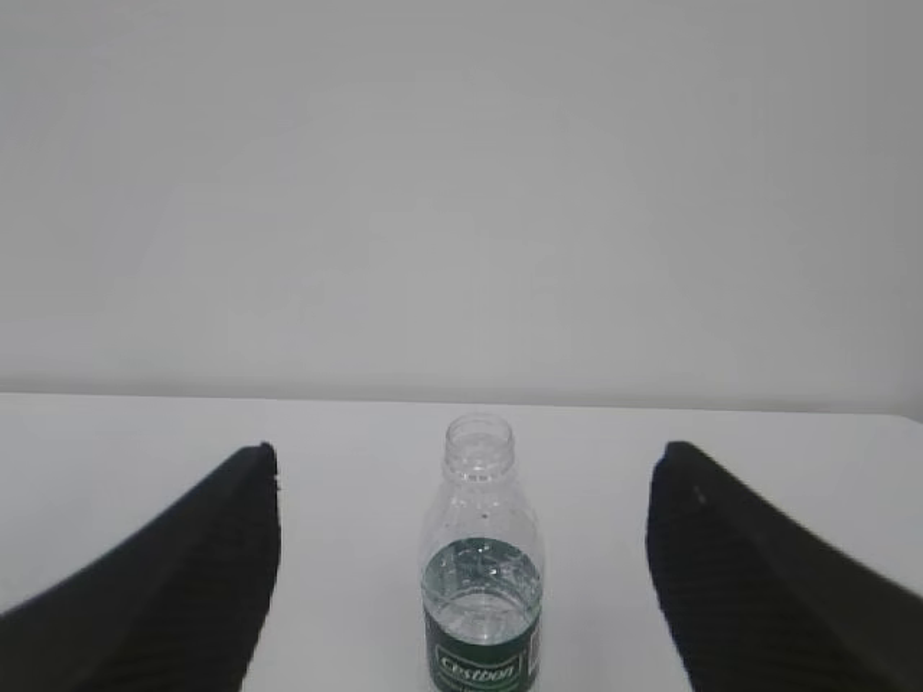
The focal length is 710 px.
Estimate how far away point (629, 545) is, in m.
0.454
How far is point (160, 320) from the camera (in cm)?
58.3
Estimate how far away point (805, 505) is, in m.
0.478
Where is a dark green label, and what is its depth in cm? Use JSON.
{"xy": [463, 666], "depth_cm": 32.5}
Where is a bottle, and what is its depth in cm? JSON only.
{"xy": [482, 551], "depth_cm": 30.1}
